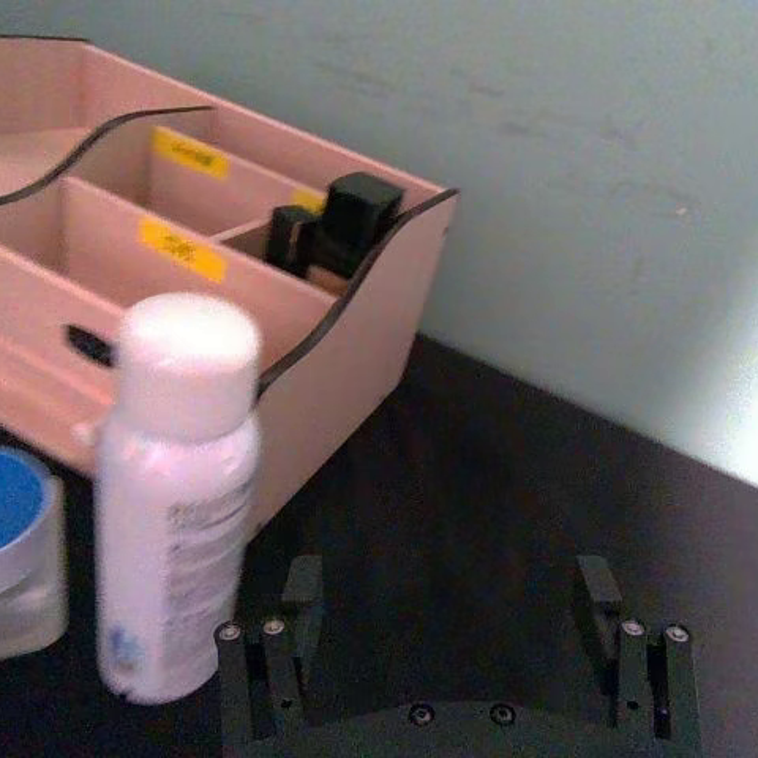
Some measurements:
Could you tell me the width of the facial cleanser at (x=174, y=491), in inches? 1.8 in
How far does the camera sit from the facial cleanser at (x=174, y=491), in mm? 164 mm
